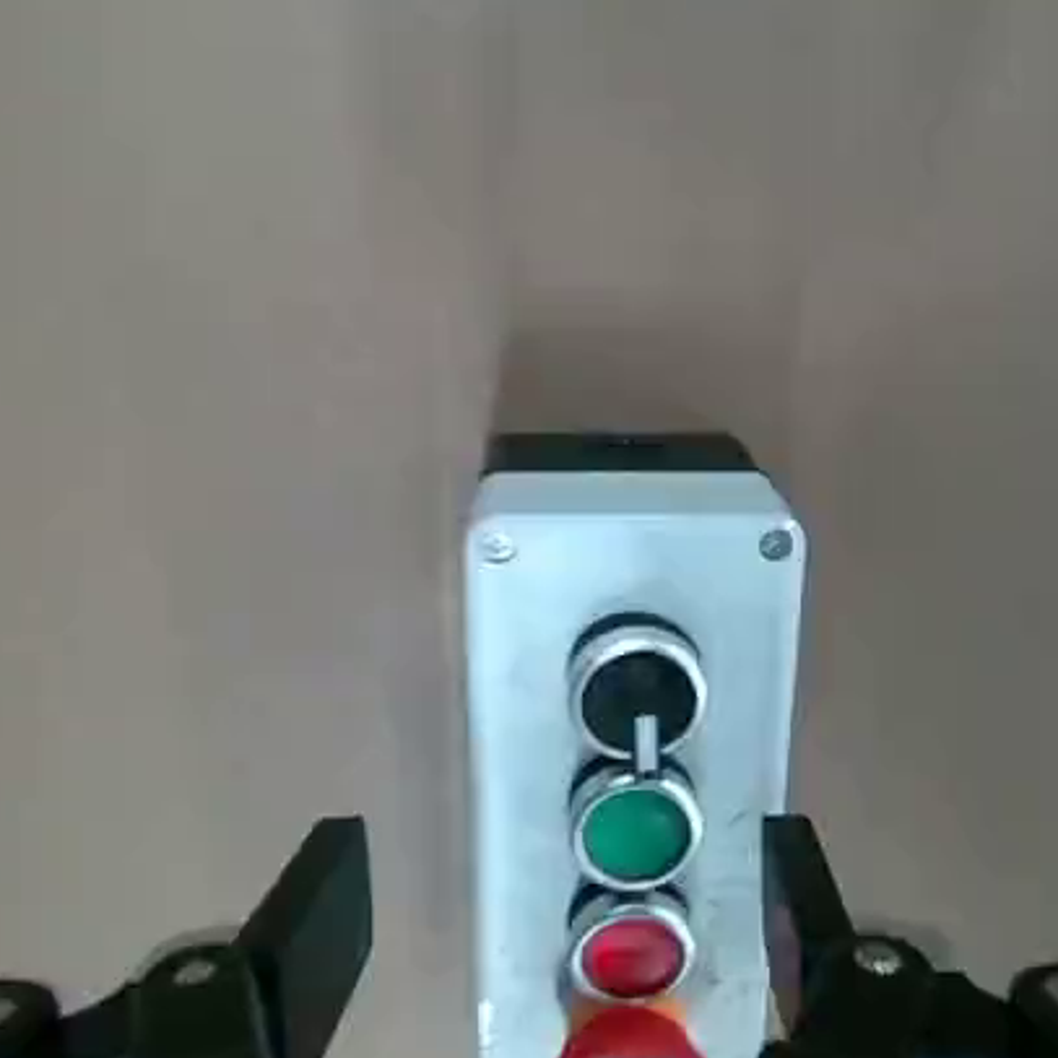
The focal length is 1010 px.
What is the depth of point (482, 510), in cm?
20.8
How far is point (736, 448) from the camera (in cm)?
26.5
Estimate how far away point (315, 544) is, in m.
0.27
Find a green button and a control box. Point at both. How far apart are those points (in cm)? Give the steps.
Green button: pixel (638, 833), depth: about 21.3 cm
Control box: pixel (632, 565), depth: about 20.6 cm
Gap across the image: about 5.7 cm
Depth gap = 21.3 - 20.6 = 0.7 cm
Straight-line distance = sqrt(gap across the image^2 + depth gap^2) = sqrt(5.7^2 + 0.7^2) = 5.7 cm
